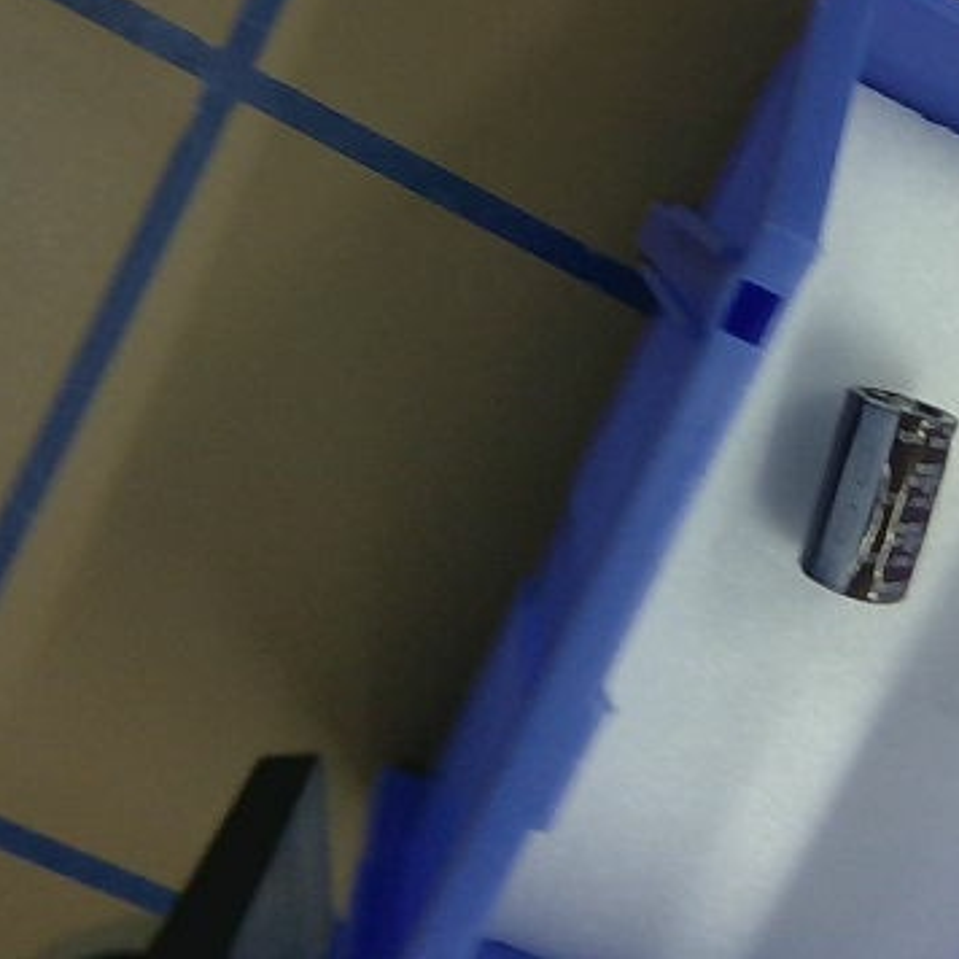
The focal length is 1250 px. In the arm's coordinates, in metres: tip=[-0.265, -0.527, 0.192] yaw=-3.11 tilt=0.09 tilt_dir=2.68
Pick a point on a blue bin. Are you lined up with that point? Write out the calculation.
Blue bin: at (626, 558)
Where the gripper would land: (631, 550)
Error right in the picture ≈ -0.001 m
Error up in the picture ≈ -0.001 m
Picture right, in the arm's axes = (cos(yaw), sin(yaw)) = (cos(-3.11), sin(-3.11)) = (-1.000, -0.032)
Picture up, in the arm's axes = (-sin(yaw), cos(yaw)) = (0.032, -1.000)
Move = error right × picture right + error up × picture up = -0.001 × (-1.000, -0.032) + (-0.001) × (0.032, -1.000) = (0.001, 0.001) m
Target = tip + move = (-0.265, -0.527) + (0.001, 0.001) = (-0.264, -0.526) m
Distance to move = √(0.001² + 0.001²) = 0.001 m
Lined up (within 0.02 m)? 0.001 < 0.02, so yes
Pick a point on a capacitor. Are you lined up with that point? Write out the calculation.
Capacitor: at (882, 494)
Where the gripper would land: (631, 550)
Error right in the picture ≈ 0.078 m
Error up in the picture ≈ -0.017 m, after correcting for the viewing angle (in raw pixels, the point is above the landing spot)
Picture right, in the arm's axes = (cos(yaw), sin(yaw)) = (cos(-3.11), sin(-3.11)) = (-1.000, -0.032)
Picture up, in the arm's axes = (-sin(yaw), cos(yaw)) = (0.032, -1.000)
Move = error right × picture right + error up × picture up = 0.078 × (-1.000, -0.032) + (-0.017) × (0.032, -1.000) = (-0.079, 0.015) m
Target = tip + move = (-0.265, -0.527) + (-0.079, 0.015) = (-0.344, -0.512) m
Distance to move = √((-0.079)² + 0.015²) = 0.080 m
Lined up (within 0.02 m)? 0.080 ≥ 0.02, so no
